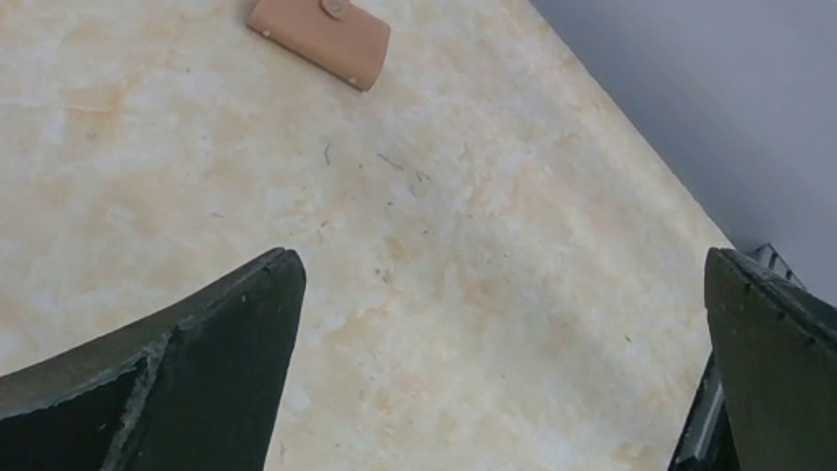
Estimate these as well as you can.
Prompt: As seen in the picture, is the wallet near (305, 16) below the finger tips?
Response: no

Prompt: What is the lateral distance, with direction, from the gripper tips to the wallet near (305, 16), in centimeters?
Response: 15.1 left

